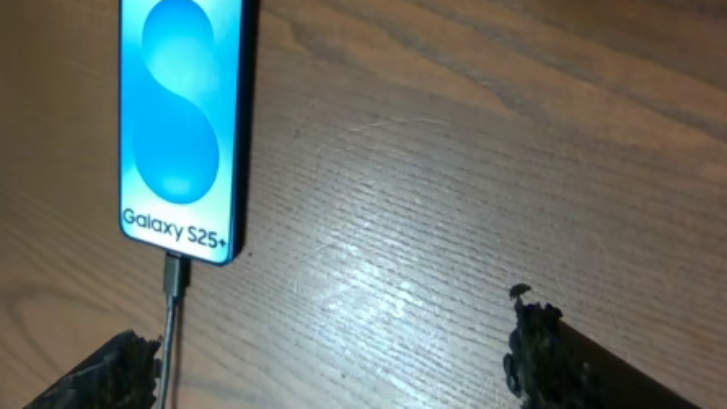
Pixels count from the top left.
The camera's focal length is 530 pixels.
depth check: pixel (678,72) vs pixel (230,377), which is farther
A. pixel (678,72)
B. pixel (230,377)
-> B.
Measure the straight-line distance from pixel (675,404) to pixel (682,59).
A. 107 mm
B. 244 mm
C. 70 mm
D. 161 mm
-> D.
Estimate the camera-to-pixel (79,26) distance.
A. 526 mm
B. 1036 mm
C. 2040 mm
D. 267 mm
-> D.
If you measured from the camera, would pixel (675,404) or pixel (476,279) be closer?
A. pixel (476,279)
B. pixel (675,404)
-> B.
